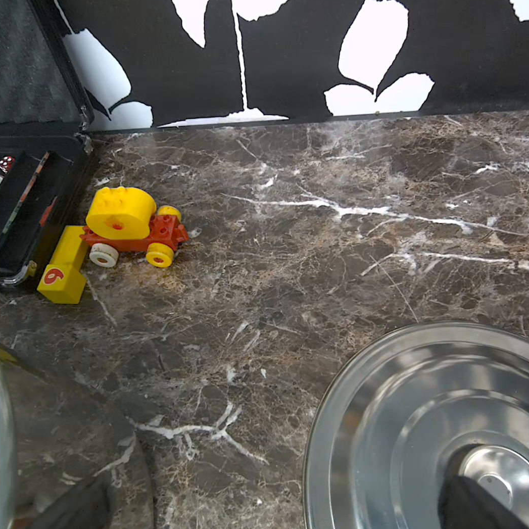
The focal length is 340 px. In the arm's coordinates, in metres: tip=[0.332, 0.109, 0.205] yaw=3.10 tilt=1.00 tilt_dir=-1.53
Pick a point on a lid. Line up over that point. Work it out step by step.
Lid: pixel (445, 387)
Going straight down, the gripper lands at: (304, 501)
Gap right in the image ≈ 0.122 m
Gap up in the image ≈ 0.078 m
Image right, in the arm's axes = (cos(yaw), sin(yaw)) = (cos(3.10), sin(3.10)) = (-0.999, 0.042)
Image up, in the arm's axes = (-sin(yaw), cos(yaw)) = (-0.042, -0.999)
Move = gap right × image right + gap up × image up = 0.122 × (-0.999, 0.042) + 0.078 × (-0.042, -0.999) = (-0.125, -0.073) m
New position = tip + move = (0.332, 0.109) + (-0.125, -0.073) = (0.207, 0.036) m
Length of the move = √((-0.125)² + (-0.073)²) = 0.145 m
Lined up to begin with (within 0.02 m)? 0.145 ≥ 0.02, so no
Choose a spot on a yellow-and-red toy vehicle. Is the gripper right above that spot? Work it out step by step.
Yellow-and-red toy vehicle: pixel (129, 225)
Going straight down, the gripper lands at: (304, 501)
Gap right in the image ≈ -0.162 m
Gap up in the image ≈ 0.221 m
Image right, in the arm's axes = (cos(yaw), sin(yaw)) = (cos(3.10), sin(3.10)) = (-0.999, 0.042)
Image up, in the arm's axes = (-sin(yaw), cos(yaw)) = (-0.042, -0.999)
Move = gap right × image right + gap up × image up = -0.162 × (-0.999, 0.042) + 0.221 × (-0.042, -0.999) = (0.153, -0.228) m
New position = tip + move = (0.332, 0.109) + (0.153, -0.228) = (0.485, -0.119) m
Length of the move = √(0.153² + (-0.228)²) = 0.275 m
Lined up (within 0.02 m)? 0.275 ≥ 0.02, so no
